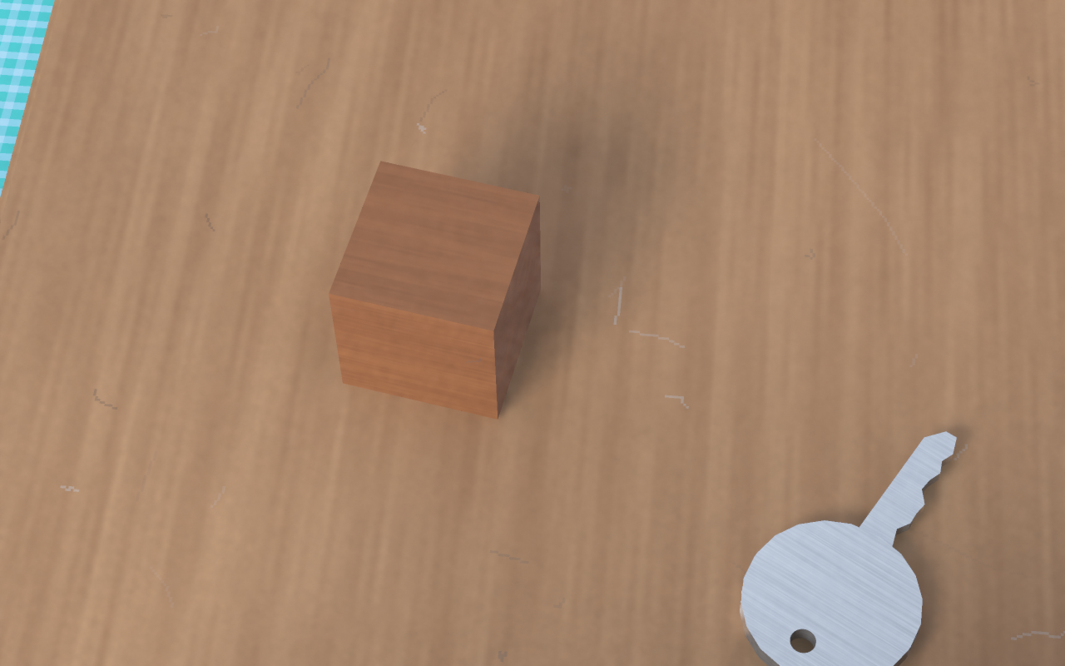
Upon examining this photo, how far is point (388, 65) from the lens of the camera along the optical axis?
40.8cm

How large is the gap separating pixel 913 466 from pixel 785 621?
1.38 inches

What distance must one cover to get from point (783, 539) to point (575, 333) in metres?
0.052

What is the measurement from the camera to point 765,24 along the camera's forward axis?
0.412 metres

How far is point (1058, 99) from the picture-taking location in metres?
0.402

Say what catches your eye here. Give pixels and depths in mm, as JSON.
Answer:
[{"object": "key", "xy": [844, 579], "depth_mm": 348}]

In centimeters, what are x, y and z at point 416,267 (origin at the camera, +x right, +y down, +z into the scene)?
(-1.8, -1.0, 35.2)

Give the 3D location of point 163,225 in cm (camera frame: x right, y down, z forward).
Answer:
(-6.4, -1.9, 39.0)

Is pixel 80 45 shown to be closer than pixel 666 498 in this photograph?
No

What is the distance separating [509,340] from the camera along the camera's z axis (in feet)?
1.187

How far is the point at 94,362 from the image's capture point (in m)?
0.375

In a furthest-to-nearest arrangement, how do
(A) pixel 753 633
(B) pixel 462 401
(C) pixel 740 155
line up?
(C) pixel 740 155
(B) pixel 462 401
(A) pixel 753 633

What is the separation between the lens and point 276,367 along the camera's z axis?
374 mm

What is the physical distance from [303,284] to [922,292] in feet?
0.344

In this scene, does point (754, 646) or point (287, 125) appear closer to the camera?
point (754, 646)

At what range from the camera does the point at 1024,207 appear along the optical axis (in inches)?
15.34

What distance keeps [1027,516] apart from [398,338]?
10.4 cm

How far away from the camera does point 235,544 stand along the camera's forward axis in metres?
0.356
